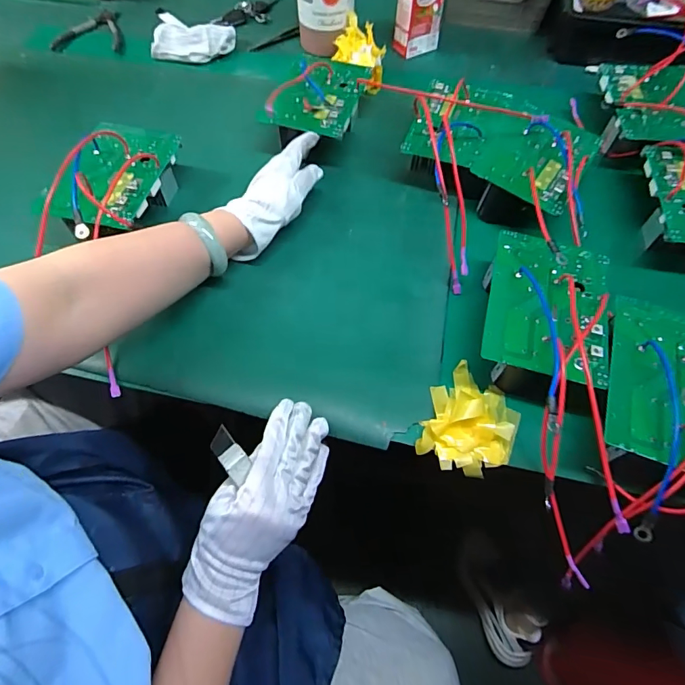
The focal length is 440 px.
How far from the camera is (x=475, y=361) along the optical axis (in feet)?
1.456

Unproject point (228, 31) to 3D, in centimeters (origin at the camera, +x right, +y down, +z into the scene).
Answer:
(-17.9, -48.9, 68.7)

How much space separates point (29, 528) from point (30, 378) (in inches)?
4.49

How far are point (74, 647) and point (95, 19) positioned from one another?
3.006 ft

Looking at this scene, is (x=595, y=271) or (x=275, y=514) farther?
(x=595, y=271)

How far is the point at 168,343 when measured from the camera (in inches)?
17.59

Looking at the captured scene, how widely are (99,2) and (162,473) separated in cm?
83.4

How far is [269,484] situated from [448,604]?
0.708 metres

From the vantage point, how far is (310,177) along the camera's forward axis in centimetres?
50.8

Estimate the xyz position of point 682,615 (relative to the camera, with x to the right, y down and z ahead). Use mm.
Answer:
(424, 341, 544)

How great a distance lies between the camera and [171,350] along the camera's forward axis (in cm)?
44.4

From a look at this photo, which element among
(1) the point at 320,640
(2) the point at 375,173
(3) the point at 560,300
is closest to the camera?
(3) the point at 560,300

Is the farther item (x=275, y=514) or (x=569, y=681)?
(x=569, y=681)

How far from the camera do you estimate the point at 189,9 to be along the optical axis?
768 mm

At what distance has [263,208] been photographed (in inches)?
18.56

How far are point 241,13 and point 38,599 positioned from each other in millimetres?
878

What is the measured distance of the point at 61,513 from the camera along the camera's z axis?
1.049 ft

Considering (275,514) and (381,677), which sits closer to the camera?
(275,514)

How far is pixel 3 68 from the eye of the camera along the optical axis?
68.1 centimetres

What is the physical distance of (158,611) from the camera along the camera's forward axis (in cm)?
38.3

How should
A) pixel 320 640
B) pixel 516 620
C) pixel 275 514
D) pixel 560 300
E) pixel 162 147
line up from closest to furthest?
1. pixel 275 514
2. pixel 560 300
3. pixel 320 640
4. pixel 162 147
5. pixel 516 620

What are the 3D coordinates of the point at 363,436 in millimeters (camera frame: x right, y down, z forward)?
(20, 87, 404)

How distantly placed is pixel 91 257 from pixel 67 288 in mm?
35
